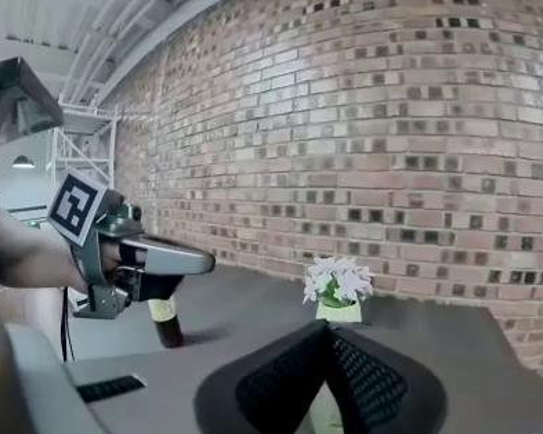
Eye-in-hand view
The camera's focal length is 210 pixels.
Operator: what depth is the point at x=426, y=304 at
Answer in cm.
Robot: 54.2 cm.
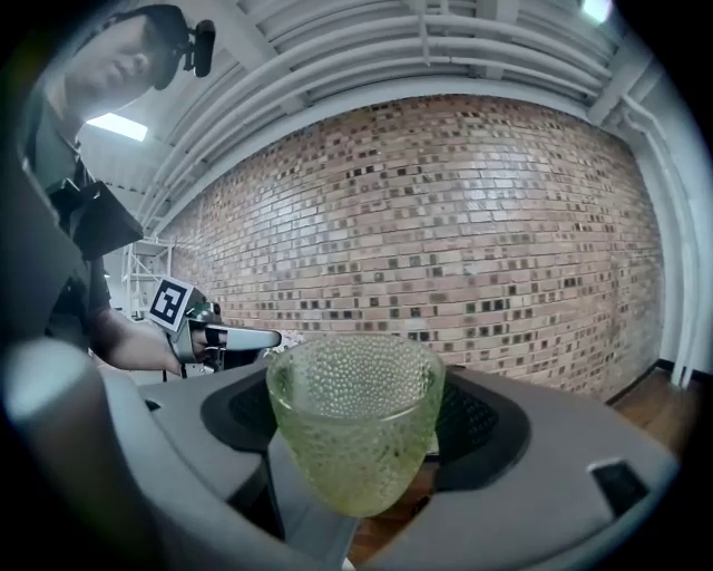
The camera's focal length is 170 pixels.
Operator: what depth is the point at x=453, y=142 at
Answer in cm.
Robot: 70.6 cm.
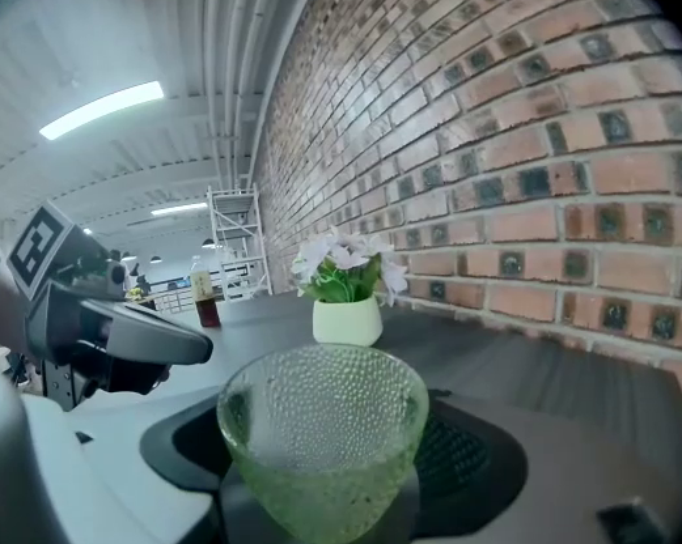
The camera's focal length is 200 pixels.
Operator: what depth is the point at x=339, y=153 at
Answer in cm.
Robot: 66.0 cm.
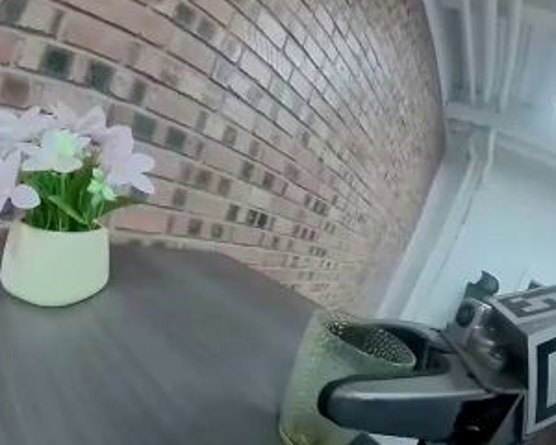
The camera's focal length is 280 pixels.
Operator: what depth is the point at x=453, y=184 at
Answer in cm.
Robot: 305.2 cm.
